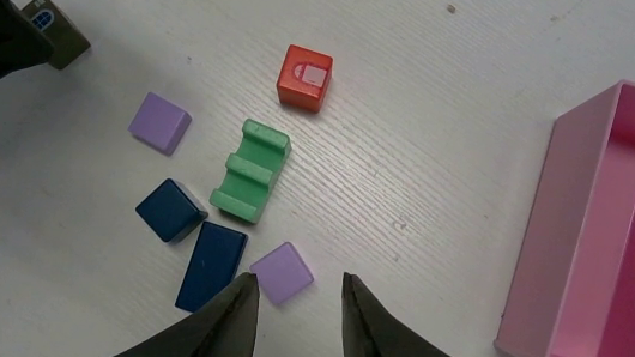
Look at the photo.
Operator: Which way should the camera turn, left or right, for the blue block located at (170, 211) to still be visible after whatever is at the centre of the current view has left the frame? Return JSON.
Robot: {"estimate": "left"}
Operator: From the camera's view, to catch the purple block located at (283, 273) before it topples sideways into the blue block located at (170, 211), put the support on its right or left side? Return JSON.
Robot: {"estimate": "left"}
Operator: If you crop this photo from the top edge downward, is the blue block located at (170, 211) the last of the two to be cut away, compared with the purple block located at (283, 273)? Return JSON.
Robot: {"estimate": "no"}
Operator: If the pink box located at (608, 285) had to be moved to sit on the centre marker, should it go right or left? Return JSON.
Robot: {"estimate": "left"}
